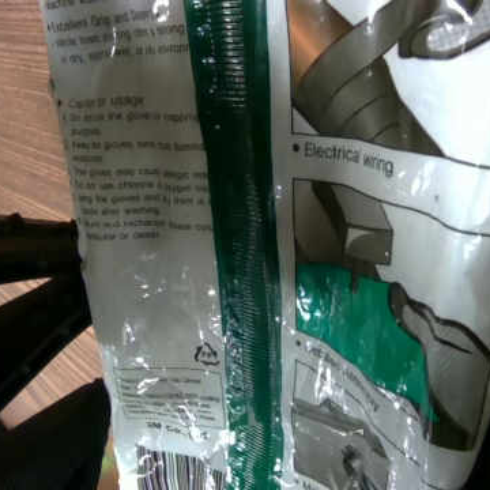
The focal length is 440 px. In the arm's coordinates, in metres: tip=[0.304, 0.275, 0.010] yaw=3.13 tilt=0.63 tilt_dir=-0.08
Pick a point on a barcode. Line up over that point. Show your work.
Barcode: at (158, 468)
Going straight down, the gripper lands at: (315, 373)
Error right in the picture ≈ -0.050 m
Error up in the picture ≈ -0.053 m
Picture right, in the arm's axes = (cos(yaw), sin(yaw)) = (cos(3.13), sin(3.13)) = (-1.000, 0.012)
Picture up, in the arm's axes = (-sin(yaw), cos(yaw)) = (-0.012, -1.000)
Move = error right × picture right + error up × picture up = -0.050 × (-1.000, 0.012) + (-0.053) × (-0.012, -1.000) = (0.051, 0.052) m
Goal = tip + move = (0.304, 0.275) + (0.051, 0.052) = (0.355, 0.327) m
Distance to move = √(0.051² + 0.052²) = 0.073 m
Lined up to begin with (within 0.02 m)? 0.073 ≥ 0.02, so no
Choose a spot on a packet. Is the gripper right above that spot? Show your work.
Packet: at (334, 150)
Going straight down, the gripper lands at: (315, 373)
Error right in the picture ≈ 0.002 m
Error up in the picture ≈ 0.053 m
Picture right, in the arm's axes = (cos(yaw), sin(yaw)) = (cos(3.13), sin(3.13)) = (-1.000, 0.012)
Picture up, in the arm's axes = (-sin(yaw), cos(yaw)) = (-0.012, -1.000)
Move = error right × picture right + error up × picture up = 0.002 × (-1.000, 0.012) + 0.053 × (-0.012, -1.000) = (-0.003, -0.053) m
Goal = tip + move = (0.304, 0.275) + (-0.003, -0.053) = (0.301, 0.222) m
Distance to move = √((-0.003)² + (-0.053)²) = 0.053 m
Lined up (within 0.02 m)? 0.053 ≥ 0.02, so no
